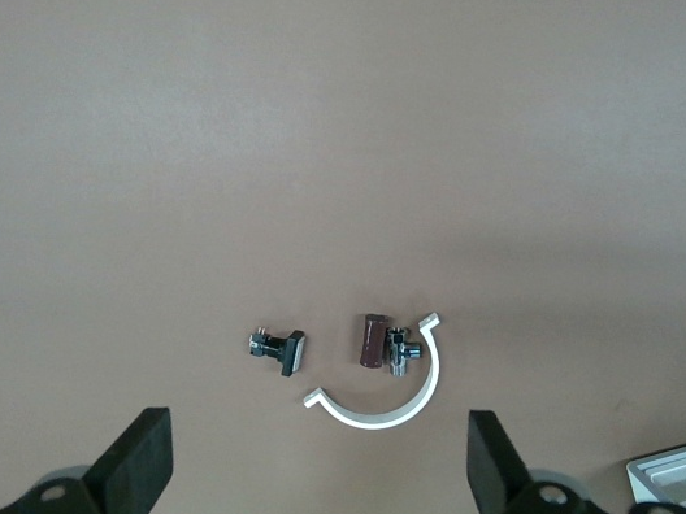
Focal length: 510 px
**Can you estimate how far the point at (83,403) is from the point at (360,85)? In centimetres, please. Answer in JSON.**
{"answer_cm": 53.7}

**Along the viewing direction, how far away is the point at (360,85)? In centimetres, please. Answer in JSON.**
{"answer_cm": 58.4}

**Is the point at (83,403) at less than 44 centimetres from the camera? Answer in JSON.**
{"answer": false}

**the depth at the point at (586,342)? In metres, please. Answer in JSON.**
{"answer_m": 0.628}

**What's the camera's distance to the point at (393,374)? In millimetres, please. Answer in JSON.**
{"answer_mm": 641}

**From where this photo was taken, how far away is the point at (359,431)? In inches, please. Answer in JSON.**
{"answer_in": 25.9}

